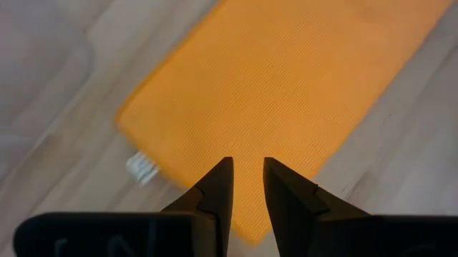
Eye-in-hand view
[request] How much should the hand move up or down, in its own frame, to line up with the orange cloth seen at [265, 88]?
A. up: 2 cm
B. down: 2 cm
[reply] A.
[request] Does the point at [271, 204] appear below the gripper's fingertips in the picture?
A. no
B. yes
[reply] B.
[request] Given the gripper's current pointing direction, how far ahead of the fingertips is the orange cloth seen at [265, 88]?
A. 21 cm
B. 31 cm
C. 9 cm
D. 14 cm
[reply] C.
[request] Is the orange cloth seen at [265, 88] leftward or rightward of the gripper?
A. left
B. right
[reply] B.
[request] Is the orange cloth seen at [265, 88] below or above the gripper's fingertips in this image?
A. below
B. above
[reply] B.
